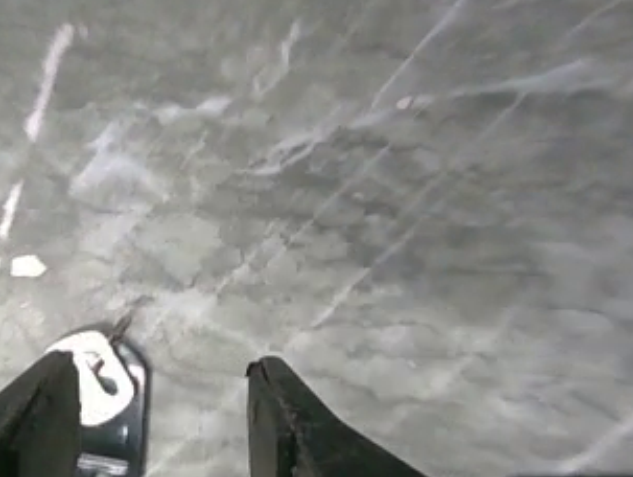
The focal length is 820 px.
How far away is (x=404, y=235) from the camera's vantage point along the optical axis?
21.0cm

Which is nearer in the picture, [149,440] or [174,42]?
[174,42]

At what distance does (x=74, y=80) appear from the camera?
202 millimetres

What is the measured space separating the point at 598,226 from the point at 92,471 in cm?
14.8

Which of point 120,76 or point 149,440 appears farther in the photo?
point 149,440

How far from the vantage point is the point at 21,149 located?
0.20 meters

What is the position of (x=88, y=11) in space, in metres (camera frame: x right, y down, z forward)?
(-0.056, -0.056, 0.198)

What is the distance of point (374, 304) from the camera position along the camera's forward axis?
0.701 ft

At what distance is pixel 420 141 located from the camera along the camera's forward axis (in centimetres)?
20.5

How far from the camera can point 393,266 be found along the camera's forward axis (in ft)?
0.69

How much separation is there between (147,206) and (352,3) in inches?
2.76

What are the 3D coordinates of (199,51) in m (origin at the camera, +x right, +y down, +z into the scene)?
(-0.029, -0.046, 0.200)

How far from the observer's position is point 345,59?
0.20 meters

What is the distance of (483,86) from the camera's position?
0.662 ft

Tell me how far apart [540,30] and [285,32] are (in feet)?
0.19

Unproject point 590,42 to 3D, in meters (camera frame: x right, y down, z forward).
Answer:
(0.062, -0.044, 0.200)

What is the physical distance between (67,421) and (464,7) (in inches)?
5.11

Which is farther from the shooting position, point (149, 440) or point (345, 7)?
point (149, 440)

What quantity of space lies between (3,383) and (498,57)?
0.506ft

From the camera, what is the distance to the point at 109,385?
21.9 centimetres

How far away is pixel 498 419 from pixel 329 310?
0.05m
